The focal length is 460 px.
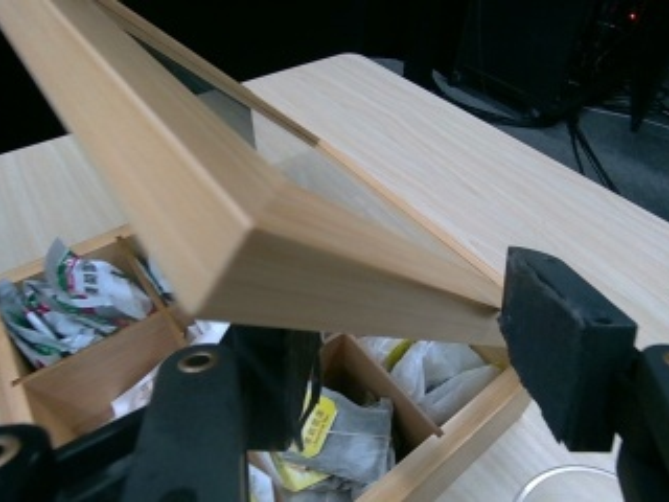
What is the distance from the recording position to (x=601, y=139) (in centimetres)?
165.1

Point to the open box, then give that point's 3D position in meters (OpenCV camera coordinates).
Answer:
(452, 440), at (0.052, 0.083, 0.196)

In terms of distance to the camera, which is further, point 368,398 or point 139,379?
point 139,379

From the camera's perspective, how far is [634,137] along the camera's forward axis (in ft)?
5.441

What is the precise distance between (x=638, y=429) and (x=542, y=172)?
0.450m

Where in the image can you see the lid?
[212,197]

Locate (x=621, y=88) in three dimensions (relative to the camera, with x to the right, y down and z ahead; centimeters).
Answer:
(121.3, -68.5, 181.3)

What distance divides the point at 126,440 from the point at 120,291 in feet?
0.738

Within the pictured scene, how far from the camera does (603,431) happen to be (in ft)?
0.221

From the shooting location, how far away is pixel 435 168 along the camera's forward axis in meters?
0.463

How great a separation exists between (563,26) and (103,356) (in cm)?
166.8

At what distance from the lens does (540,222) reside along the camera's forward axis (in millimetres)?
405

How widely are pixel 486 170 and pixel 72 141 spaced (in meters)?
0.438

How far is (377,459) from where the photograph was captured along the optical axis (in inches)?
8.18

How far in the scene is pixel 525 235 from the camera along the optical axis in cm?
39.4

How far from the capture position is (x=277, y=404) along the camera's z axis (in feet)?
0.235

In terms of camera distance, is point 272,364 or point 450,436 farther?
point 450,436

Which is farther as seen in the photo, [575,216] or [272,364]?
[575,216]

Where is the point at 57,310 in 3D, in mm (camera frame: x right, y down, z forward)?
(-147, 32, 254)
